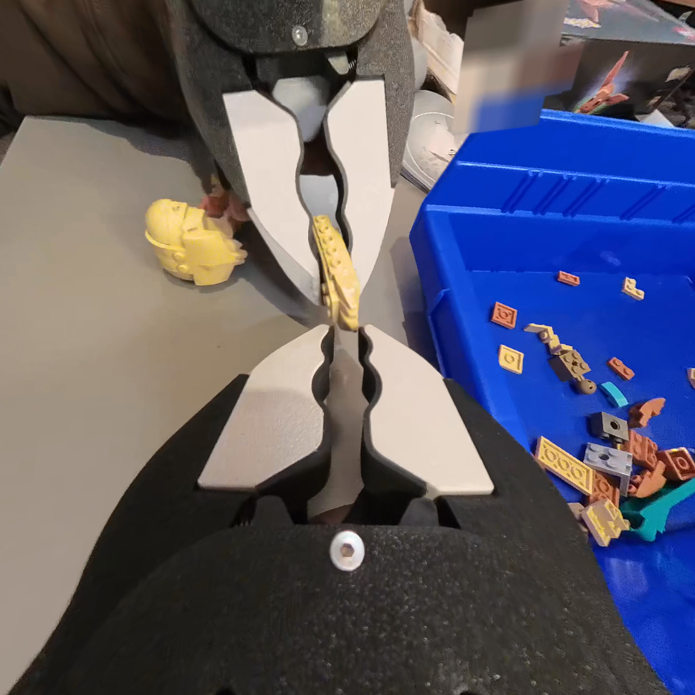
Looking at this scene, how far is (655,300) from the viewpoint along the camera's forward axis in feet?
0.809

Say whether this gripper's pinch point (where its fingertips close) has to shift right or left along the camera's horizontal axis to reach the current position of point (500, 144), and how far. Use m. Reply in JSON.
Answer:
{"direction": "right", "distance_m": 0.079}

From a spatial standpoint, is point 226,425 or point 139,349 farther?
point 139,349

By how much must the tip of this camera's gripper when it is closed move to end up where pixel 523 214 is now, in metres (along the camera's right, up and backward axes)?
(0.114, 0.077, -0.043)

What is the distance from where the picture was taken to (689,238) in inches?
8.84

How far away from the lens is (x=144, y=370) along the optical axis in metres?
0.159

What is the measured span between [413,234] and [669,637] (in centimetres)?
19.7

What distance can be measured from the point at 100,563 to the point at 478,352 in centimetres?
14.1

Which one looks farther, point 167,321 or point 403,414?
point 167,321

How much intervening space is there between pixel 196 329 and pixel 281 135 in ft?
0.369

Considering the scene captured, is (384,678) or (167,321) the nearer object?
(384,678)

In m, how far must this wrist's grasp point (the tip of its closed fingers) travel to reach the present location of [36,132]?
0.293

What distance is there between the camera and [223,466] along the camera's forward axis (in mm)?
67

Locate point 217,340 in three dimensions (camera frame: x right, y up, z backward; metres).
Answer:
(-0.077, 0.004, -0.173)

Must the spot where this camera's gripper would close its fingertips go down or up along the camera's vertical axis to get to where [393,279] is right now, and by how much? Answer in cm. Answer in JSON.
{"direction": "up", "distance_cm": 4.1}

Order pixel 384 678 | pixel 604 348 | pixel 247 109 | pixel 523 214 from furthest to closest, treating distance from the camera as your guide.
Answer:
pixel 604 348, pixel 523 214, pixel 247 109, pixel 384 678

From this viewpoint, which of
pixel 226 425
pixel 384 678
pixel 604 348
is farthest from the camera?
pixel 604 348

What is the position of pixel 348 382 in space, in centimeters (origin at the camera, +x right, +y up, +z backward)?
(0.0, -2.1, -17.5)

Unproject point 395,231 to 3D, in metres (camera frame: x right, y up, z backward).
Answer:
(0.039, 0.095, -0.238)

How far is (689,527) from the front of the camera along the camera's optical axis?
6.50 inches

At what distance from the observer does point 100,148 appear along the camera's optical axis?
22.5 centimetres

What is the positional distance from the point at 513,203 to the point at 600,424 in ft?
0.475

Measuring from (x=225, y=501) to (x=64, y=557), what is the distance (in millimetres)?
123

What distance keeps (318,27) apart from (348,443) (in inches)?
7.08

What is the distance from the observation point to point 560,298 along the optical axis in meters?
0.230

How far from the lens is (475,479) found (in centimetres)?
6.6

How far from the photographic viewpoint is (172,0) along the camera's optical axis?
0.102m
